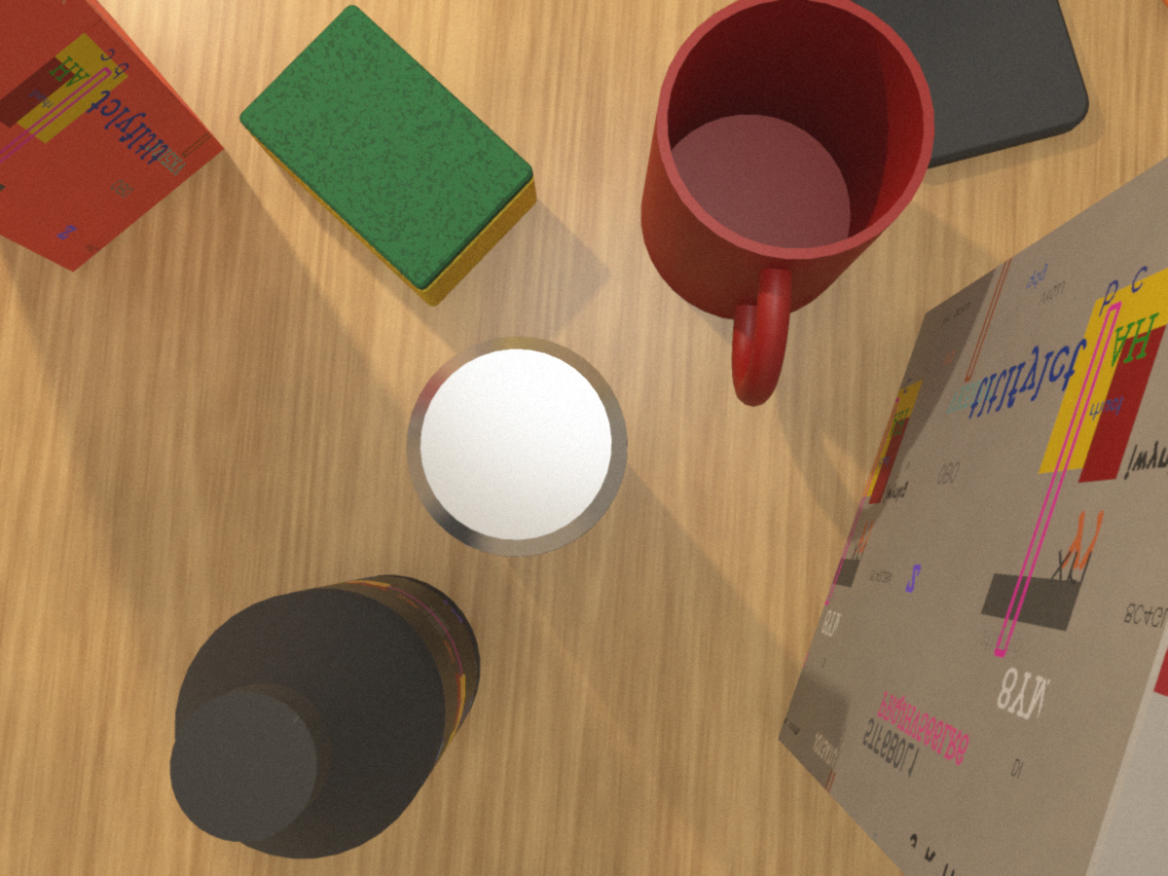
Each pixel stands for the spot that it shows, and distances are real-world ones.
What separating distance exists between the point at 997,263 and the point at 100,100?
30.5 centimetres

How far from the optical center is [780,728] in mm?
385

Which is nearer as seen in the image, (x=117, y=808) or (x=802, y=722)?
(x=802, y=722)

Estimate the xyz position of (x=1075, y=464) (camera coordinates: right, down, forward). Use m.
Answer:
(0.099, 0.005, 0.221)

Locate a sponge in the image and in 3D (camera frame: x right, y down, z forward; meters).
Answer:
(392, 155), at (-0.064, -0.095, 0.368)

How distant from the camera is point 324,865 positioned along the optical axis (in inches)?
15.00

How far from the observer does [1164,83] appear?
0.41m

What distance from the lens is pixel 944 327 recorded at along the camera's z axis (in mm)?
363

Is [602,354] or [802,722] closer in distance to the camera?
[802,722]

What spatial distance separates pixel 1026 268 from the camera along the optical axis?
11.79 inches

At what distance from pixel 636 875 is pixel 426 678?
152 mm

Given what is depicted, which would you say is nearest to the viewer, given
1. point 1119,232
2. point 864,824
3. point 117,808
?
point 1119,232

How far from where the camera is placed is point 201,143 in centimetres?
38.9

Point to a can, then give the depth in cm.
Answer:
[517,446], 25.9 cm

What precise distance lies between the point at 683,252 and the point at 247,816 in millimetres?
209

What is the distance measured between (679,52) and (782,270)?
0.224 ft

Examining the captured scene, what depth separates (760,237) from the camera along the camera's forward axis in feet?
1.30

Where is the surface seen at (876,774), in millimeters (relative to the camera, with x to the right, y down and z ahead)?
(72, 83, 271)

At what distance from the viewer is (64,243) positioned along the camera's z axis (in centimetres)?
37.9
